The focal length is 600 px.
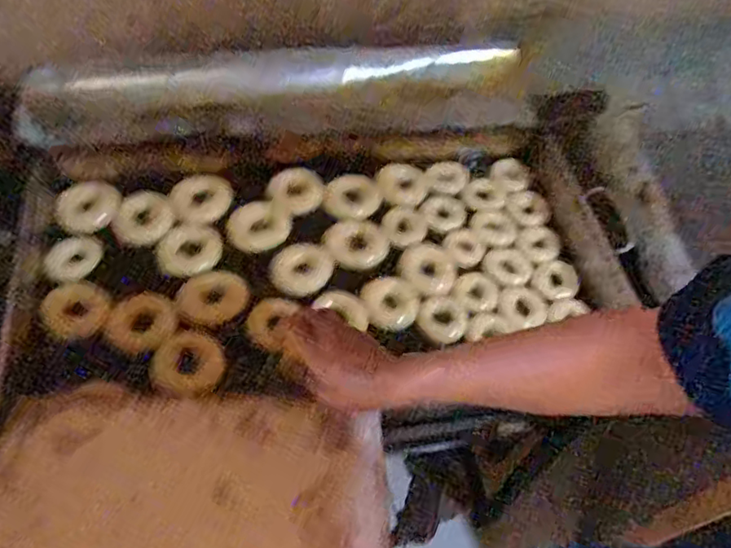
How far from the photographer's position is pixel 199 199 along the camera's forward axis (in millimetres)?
986

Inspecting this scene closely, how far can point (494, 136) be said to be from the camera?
1131 millimetres

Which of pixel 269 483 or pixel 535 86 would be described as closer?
pixel 269 483

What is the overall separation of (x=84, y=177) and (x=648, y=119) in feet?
3.212

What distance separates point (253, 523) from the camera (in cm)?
62.5

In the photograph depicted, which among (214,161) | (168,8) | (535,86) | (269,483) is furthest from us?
(535,86)

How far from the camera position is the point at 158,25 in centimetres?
92.2

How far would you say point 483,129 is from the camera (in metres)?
1.121

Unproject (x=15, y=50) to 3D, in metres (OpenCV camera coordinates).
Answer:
(-0.514, -0.327, 0.863)

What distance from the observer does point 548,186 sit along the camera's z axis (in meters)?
1.088

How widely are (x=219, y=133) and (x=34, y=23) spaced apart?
30.7 centimetres

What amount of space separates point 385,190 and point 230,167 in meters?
0.266

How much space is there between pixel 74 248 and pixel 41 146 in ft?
0.579

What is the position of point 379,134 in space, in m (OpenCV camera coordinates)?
(0.025, -0.257, 1.108)

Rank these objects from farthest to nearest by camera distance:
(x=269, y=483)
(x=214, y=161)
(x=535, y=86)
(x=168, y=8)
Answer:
(x=535, y=86) > (x=214, y=161) > (x=168, y=8) > (x=269, y=483)

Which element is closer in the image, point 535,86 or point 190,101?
point 190,101

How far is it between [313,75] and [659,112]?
61.7 centimetres

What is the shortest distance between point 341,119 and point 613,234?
50.2 cm

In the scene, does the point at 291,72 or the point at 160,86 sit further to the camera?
the point at 291,72

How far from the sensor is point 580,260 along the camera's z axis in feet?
3.243

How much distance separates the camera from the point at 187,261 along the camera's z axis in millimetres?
941

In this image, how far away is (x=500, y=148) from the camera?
113.7 centimetres

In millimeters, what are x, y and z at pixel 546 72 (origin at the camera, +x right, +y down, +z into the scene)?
(316, -354, 1063)
